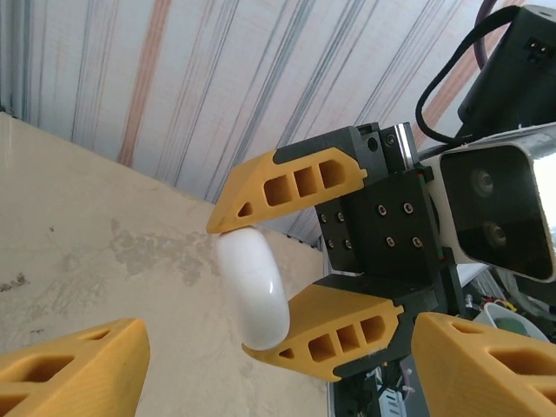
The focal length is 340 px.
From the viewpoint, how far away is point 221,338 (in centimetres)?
47.1

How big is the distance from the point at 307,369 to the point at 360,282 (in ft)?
0.183

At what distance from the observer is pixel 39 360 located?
0.222ft

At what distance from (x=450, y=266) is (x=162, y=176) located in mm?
693

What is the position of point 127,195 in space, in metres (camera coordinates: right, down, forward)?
(-0.268, -0.020, 0.614)

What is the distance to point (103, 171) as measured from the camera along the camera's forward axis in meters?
0.635

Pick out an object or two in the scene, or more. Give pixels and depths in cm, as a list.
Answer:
- white charging case (254, 291): 11.4 cm

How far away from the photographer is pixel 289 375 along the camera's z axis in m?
0.472

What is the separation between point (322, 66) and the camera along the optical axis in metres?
0.613

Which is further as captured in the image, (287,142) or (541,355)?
(287,142)

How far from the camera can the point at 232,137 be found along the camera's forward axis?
69.7 centimetres

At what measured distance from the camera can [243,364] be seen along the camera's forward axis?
0.455m

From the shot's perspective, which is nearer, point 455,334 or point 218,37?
point 455,334

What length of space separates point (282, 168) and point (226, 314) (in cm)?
42.1

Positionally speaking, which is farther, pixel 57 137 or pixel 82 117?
pixel 82 117

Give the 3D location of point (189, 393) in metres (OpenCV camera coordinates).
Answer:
(-0.100, 0.221, 0.397)

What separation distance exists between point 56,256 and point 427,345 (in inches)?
19.83

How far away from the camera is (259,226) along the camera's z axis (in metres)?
0.721
